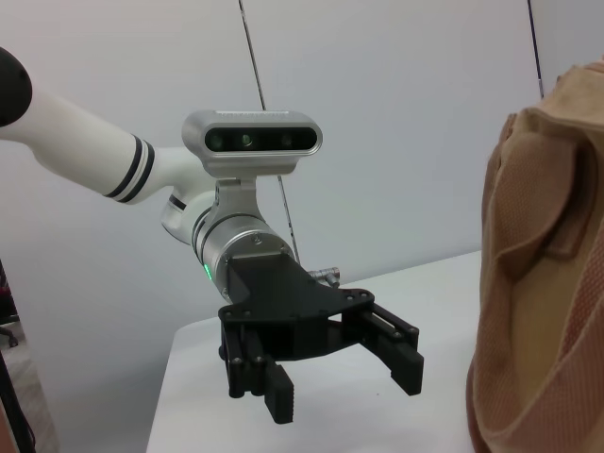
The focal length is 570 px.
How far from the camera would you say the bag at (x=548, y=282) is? 28.8 centimetres
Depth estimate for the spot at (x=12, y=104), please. 40.2 centimetres
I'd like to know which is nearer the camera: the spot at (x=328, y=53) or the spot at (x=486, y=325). The spot at (x=486, y=325)
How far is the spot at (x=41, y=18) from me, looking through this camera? 72.3 centimetres
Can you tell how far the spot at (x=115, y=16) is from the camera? 73.6 centimetres
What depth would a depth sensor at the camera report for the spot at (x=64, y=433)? 81.6 centimetres
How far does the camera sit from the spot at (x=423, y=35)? 80.3 centimetres
